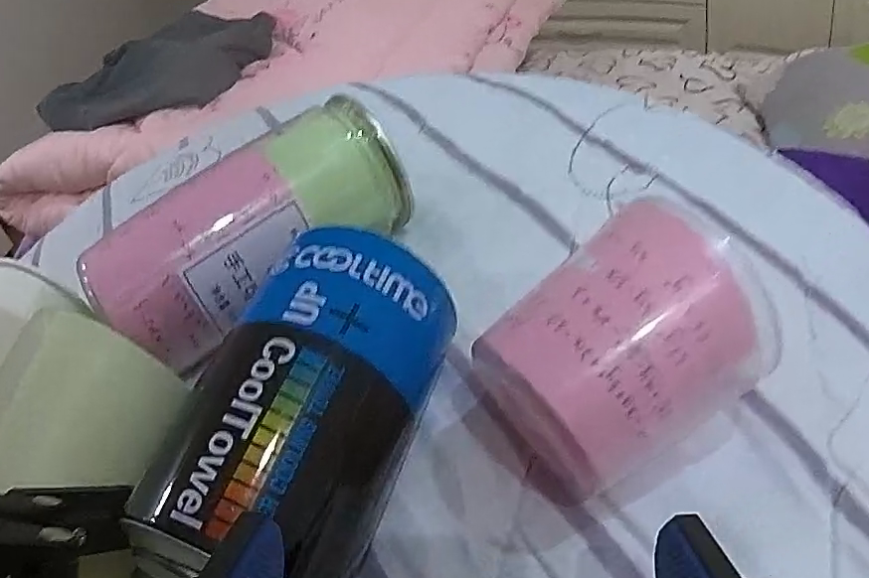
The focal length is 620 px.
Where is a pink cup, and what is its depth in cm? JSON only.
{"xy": [625, 340], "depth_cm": 14.8}
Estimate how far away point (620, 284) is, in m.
0.153
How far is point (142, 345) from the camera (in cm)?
20.5
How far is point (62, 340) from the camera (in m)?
0.156
